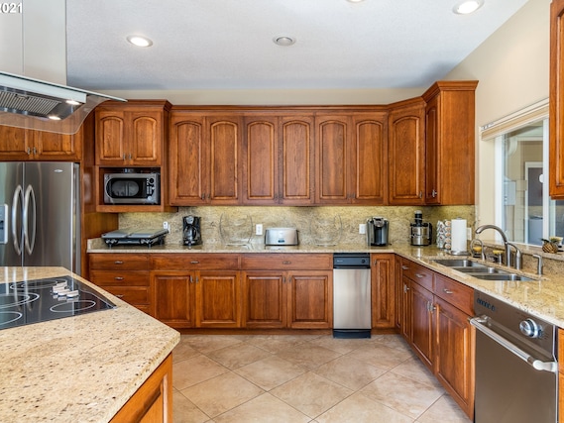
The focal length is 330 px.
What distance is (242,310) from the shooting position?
3342 mm

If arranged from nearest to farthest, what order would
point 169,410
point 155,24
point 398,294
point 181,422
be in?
point 169,410
point 181,422
point 155,24
point 398,294

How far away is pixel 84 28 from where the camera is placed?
2.61 metres

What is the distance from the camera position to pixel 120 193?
3.59 metres

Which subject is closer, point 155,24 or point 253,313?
point 155,24

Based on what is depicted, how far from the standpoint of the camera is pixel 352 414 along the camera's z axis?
2036 mm

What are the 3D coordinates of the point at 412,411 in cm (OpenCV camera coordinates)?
(84, 128, 205)

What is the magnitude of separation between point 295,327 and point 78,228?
93.6 inches

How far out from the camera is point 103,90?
3986 millimetres

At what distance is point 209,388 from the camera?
2.39 meters

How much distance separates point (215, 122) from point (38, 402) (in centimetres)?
326

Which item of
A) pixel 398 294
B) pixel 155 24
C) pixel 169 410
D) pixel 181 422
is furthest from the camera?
pixel 398 294

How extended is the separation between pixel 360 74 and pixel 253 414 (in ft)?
10.5

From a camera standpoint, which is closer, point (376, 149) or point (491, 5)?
point (491, 5)

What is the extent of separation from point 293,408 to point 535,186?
7.67 ft

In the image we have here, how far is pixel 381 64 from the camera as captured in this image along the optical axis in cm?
316

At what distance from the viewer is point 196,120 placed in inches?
144

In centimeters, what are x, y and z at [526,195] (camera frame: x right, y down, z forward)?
(190, -12, 245)

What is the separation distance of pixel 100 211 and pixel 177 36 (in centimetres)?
202

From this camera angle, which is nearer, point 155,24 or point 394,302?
point 155,24

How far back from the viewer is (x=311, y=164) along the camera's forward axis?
3597mm

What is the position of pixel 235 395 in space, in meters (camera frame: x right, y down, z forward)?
(-0.32, 1.28, 2.29)

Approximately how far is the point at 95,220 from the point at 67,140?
852mm
